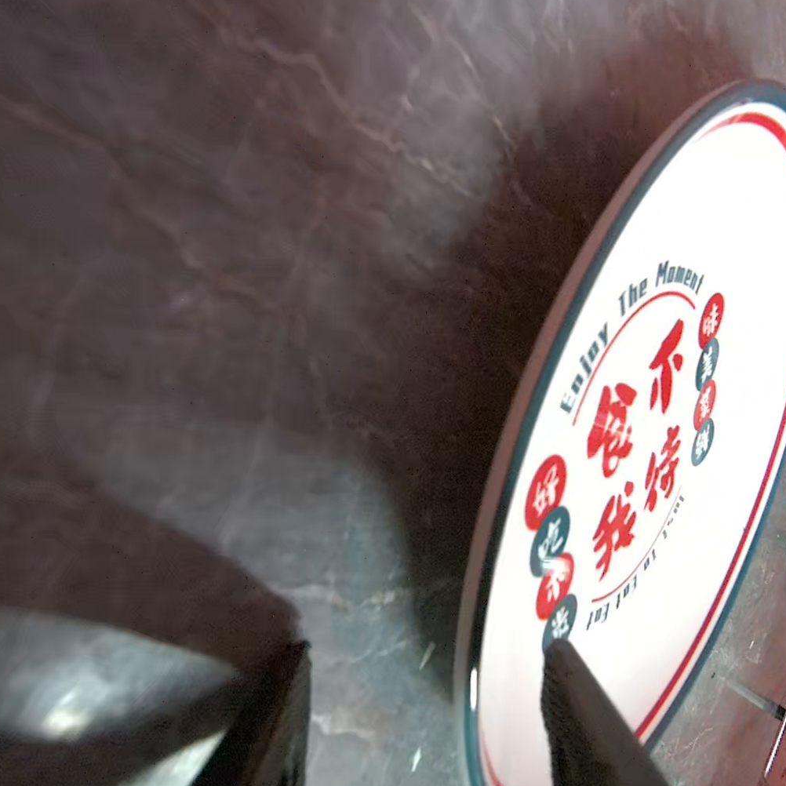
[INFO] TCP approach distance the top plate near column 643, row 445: 3.1 in.
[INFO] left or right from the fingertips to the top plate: Right.
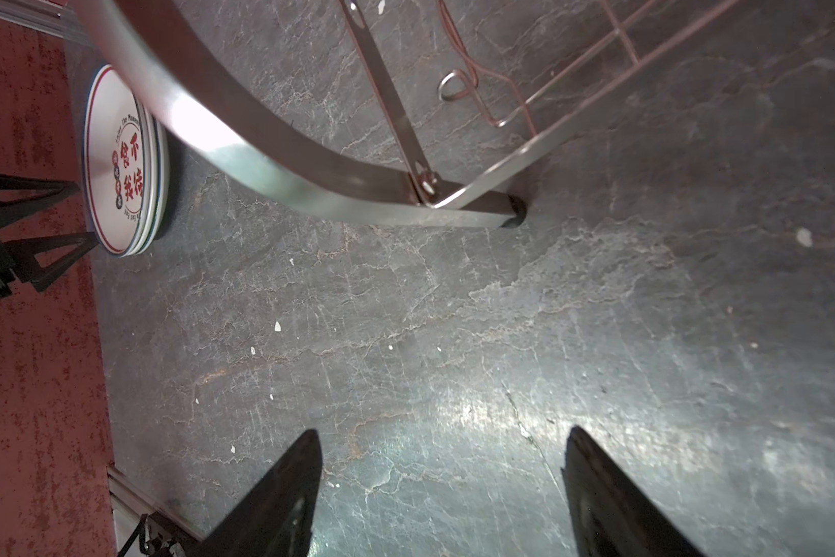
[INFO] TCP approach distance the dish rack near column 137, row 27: 0.2 in.
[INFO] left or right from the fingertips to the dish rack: Left.
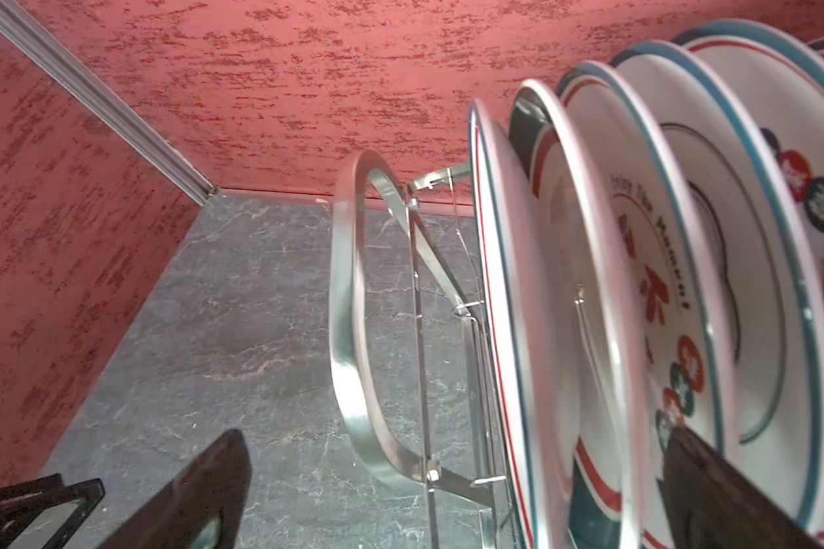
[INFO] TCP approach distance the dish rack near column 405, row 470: 2.5 in.
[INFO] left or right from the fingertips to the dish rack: Left.
